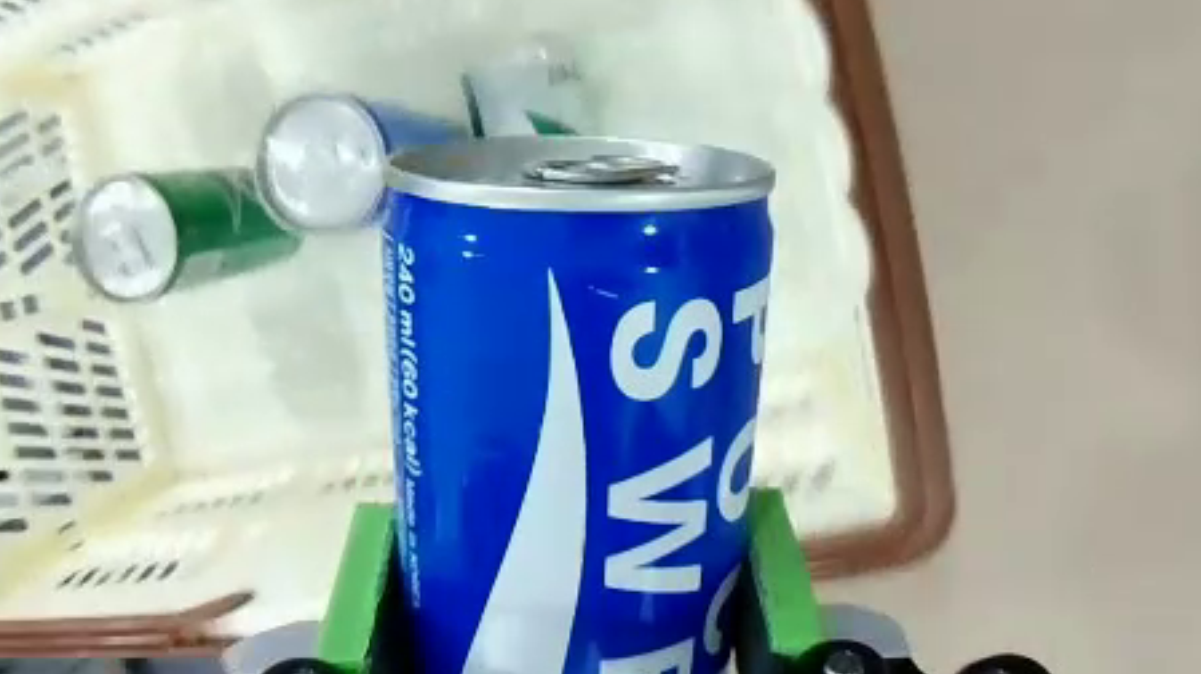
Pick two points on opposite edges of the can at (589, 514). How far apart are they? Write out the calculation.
True size: about 4.5 cm
Edges: (397, 514), (747, 514)
Size in the image = 747 - 397 = 350 px
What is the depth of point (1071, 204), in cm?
41.6
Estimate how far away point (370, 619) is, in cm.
11.5
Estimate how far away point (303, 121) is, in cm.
33.6
